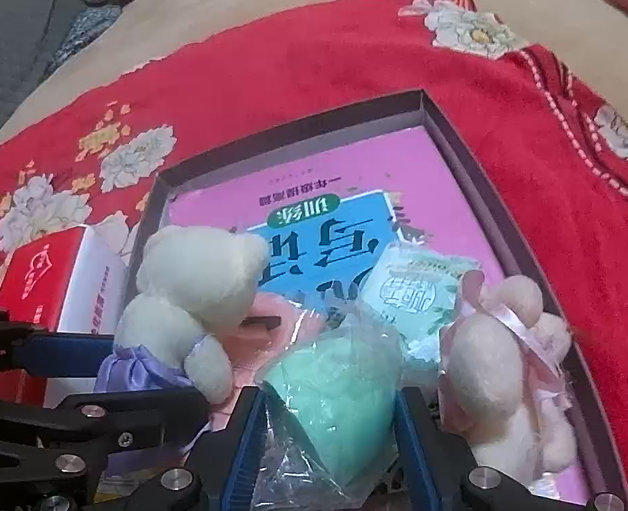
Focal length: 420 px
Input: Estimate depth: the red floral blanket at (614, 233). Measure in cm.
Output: Around 20 cm
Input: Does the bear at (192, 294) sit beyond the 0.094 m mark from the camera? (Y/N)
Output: Y
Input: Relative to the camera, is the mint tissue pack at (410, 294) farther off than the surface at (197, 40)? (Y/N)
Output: N
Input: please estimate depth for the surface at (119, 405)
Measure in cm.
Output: Around 11 cm
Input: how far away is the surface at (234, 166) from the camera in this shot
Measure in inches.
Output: Around 13 in
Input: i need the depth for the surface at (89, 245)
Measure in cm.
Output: Around 23 cm
